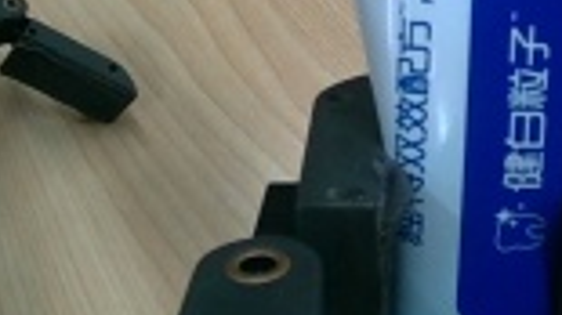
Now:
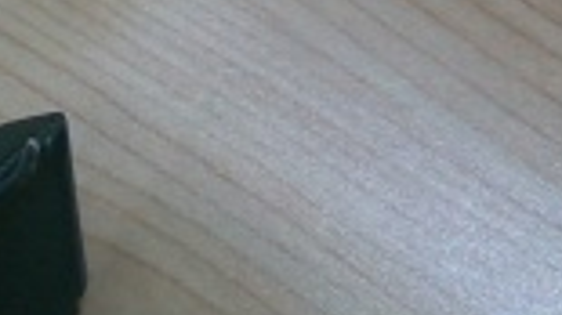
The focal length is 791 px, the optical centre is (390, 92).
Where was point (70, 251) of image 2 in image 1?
on the gripper
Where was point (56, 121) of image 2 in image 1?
on the gripper
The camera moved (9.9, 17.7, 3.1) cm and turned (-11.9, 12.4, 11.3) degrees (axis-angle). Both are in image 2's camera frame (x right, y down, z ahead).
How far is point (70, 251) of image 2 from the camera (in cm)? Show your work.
Match in image 1: it moves with the camera, so can't triangulate
Depth by eye ≈ 8.4 cm
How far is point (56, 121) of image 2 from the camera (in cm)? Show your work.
Match in image 1: it moves with the camera, so can't triangulate
Depth by eye ≈ 8.2 cm
